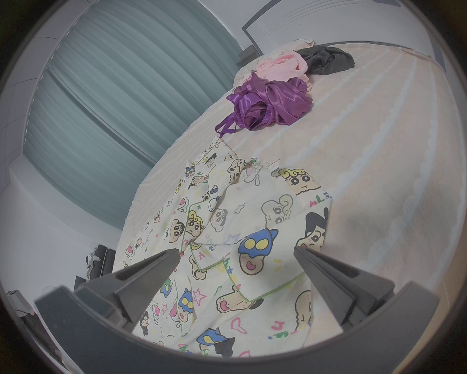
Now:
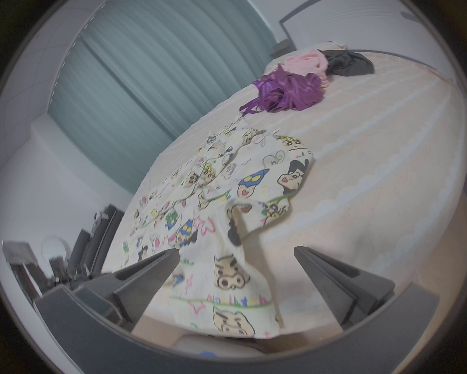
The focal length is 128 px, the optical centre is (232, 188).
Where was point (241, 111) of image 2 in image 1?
[217, 131]
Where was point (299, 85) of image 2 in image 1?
[284, 94]
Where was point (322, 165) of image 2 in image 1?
[343, 209]
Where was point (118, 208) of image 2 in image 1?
[108, 247]
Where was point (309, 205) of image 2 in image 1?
hidden
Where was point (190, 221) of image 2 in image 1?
[189, 293]
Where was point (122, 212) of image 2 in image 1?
[113, 252]
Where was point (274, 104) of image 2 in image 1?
[256, 120]
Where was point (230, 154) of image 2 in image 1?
[217, 197]
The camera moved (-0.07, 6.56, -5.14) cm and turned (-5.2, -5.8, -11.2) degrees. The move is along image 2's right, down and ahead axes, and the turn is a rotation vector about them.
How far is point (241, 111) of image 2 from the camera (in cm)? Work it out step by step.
Match in image 1: (217, 131)
Lens distortion: too large to triangulate
Depth ≈ 46.8 cm
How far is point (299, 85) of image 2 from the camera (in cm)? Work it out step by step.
Match in image 1: (284, 94)
Lens distortion: too large to triangulate
Depth ≈ 22.8 cm
